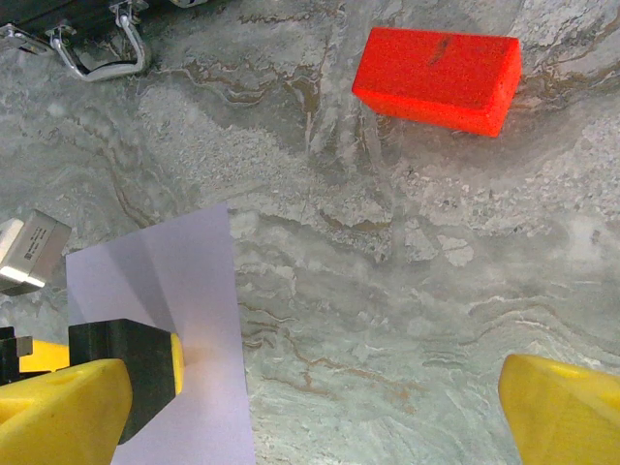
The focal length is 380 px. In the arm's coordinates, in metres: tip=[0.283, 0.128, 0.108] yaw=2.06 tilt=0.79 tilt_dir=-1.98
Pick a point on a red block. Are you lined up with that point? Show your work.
Red block: at (455, 81)
Spot straight below the gripper: (424, 333)
Offset right in the picture ≈ 0.028 m
Offset up in the picture ≈ 0.098 m
Picture right, in the arm's axes = (cos(yaw), sin(yaw)) = (cos(2.06), sin(2.06)) = (-0.470, 0.883)
Picture up, in the arm's axes = (-sin(yaw), cos(yaw)) = (-0.883, -0.470)
Move = offset right * picture right + offset up * picture up = 0.028 * (-0.470, 0.883) + 0.098 * (-0.883, -0.470) = (-0.100, -0.021) m
Target = tip + move = (0.283, 0.128) + (-0.100, -0.021) = (0.183, 0.107) m
Distance to move = sqrt((-0.100)^2 + (-0.021)^2) = 0.102 m
Lined up (within 0.02 m)? 0.102 >= 0.02, so no
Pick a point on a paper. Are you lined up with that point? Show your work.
Paper: at (165, 276)
Spot straight below the gripper: (424, 333)
Offset right in the picture ≈ -0.179 m
Offset up in the picture ≈ 0.033 m
Picture right, in the arm's axes = (cos(yaw), sin(yaw)) = (cos(2.06), sin(2.06)) = (-0.470, 0.883)
Picture up, in the arm's axes = (-sin(yaw), cos(yaw)) = (-0.883, -0.470)
Move = offset right * picture right + offset up * picture up = -0.179 * (-0.470, 0.883) + 0.033 * (-0.883, -0.470) = (0.055, -0.174) m
Target = tip + move = (0.283, 0.128) + (0.055, -0.174) = (0.338, -0.046) m
Distance to move = sqrt(0.055^2 + (-0.174)^2) = 0.182 m
Lined up (within 0.02 m)? 0.182 >= 0.02, so no
